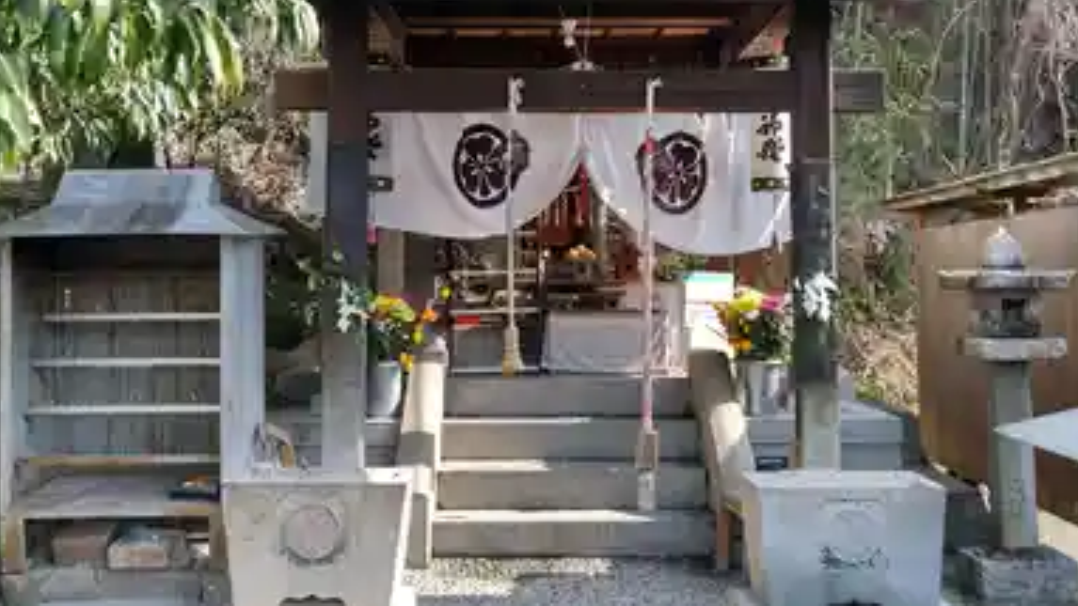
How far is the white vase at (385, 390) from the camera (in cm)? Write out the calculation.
Endpoints: (388, 360), (383, 419)
Actual span ≈ 35.6 cm
Span in the image = √((388 − 383)² + (419 − 360)²) = 59 px
Focal length ≈ 1220 px
Depth = focal length × actual span ÷ span in the image = 1220 × 35.6 ÷ 59 = 736.1 cm
